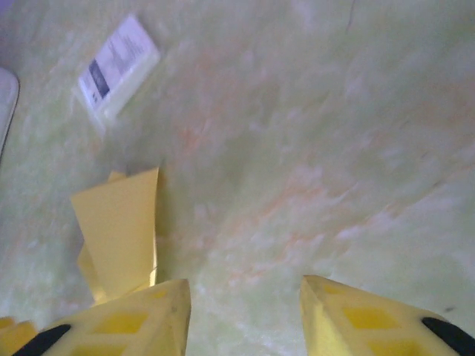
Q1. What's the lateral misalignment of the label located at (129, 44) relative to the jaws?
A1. Roughly 11.7 centimetres left.

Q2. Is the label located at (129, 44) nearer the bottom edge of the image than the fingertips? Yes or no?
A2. No.

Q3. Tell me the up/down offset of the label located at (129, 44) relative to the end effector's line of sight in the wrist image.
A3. Moving 7.4 centimetres up aligns it.

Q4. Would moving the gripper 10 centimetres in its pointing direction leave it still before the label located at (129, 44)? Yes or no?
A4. Yes

